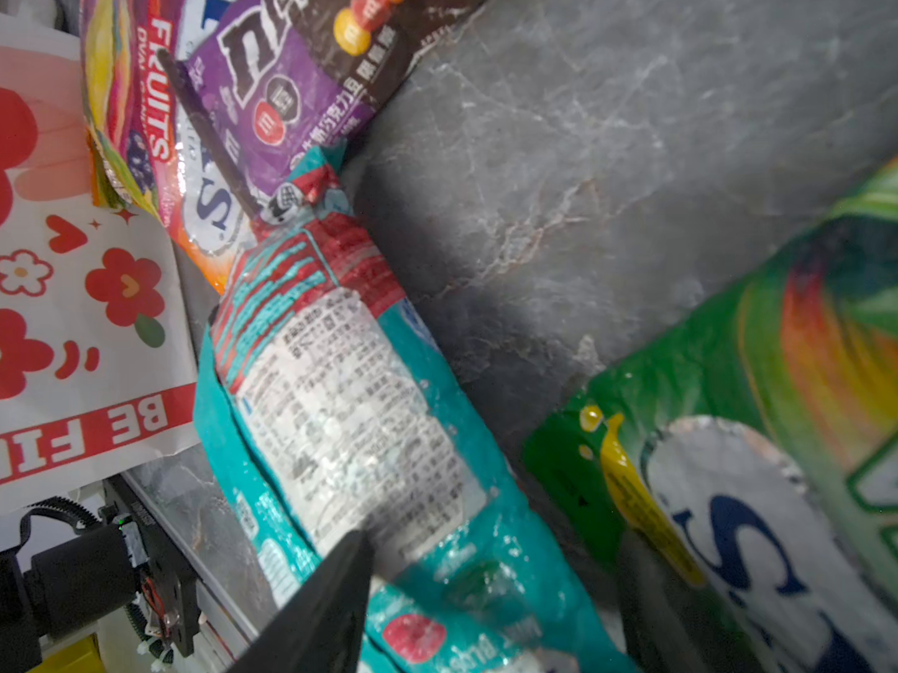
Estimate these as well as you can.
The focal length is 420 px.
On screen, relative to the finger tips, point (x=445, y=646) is lower.
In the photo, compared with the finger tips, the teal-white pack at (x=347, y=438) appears higher.
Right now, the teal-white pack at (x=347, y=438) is 40 mm from the gripper tips.
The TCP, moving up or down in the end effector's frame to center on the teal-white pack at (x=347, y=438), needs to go 22 mm up.
